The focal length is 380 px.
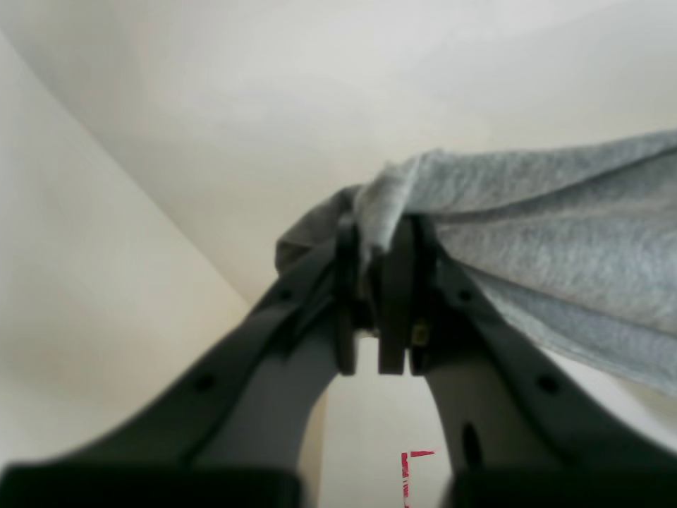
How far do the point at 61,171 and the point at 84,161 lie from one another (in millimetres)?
36

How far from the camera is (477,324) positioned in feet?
0.239

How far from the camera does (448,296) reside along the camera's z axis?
8.3 centimetres

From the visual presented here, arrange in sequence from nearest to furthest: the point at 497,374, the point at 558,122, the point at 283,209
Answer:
the point at 497,374 → the point at 558,122 → the point at 283,209

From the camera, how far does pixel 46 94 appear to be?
1.768ft

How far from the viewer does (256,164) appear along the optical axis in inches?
22.46

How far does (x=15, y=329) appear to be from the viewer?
0.464 meters

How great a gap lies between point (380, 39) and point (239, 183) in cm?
29.2

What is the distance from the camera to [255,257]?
0.711 m

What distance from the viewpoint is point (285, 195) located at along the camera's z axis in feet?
1.970

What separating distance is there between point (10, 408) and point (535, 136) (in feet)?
2.222

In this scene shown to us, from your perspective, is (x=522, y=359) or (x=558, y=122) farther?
(x=558, y=122)

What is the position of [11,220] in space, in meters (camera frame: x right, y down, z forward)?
(-0.373, -0.038, 0.481)

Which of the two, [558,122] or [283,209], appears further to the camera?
[283,209]

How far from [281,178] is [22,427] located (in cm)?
41.9

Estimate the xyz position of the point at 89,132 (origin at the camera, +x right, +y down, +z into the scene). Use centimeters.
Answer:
(-34.6, -17.0, 58.0)

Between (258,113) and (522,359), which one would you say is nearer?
(522,359)

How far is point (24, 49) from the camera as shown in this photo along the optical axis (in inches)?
20.18

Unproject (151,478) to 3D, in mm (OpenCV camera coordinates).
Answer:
(-19, 23, 41)

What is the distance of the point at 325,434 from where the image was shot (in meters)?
0.677

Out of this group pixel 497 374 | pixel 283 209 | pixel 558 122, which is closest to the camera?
pixel 497 374

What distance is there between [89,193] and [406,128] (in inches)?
17.36

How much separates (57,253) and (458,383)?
22.67 inches
